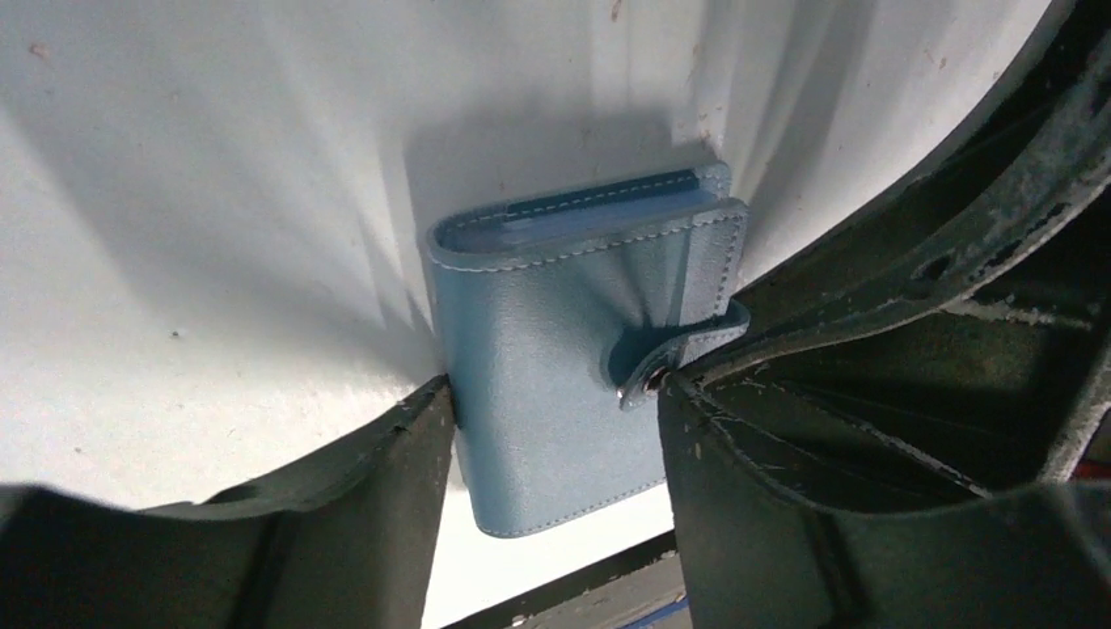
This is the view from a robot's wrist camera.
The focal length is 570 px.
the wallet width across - 7.9 centimetres
